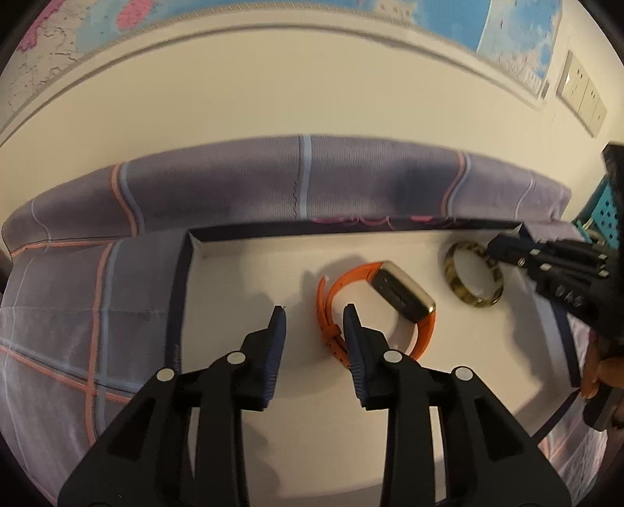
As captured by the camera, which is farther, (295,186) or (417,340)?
(295,186)

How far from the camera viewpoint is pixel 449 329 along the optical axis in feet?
0.46

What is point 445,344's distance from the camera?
13.3 centimetres

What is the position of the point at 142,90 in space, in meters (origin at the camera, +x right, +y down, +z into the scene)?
(-0.132, -0.124, 0.117)

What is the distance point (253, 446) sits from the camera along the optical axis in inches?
3.63

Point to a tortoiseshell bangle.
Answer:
[473, 279]

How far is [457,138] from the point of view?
20.1 centimetres

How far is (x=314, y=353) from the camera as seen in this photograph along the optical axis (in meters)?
0.13

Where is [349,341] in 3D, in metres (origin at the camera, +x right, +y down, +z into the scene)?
(0.016, 0.040, 0.100)

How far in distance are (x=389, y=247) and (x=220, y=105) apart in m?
0.17

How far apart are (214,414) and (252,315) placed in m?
0.08

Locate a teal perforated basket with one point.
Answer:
[602,210]

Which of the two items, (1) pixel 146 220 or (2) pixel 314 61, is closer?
(2) pixel 314 61

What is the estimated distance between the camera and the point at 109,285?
0.13 m

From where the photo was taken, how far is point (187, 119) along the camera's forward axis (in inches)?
5.93

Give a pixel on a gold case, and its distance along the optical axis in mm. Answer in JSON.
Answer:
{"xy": [405, 291], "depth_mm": 133}

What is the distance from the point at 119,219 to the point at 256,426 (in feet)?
0.70

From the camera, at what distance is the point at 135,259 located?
143 millimetres

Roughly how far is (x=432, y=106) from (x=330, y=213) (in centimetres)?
14.4

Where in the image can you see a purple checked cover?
(90,312)

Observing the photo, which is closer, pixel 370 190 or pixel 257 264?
pixel 257 264
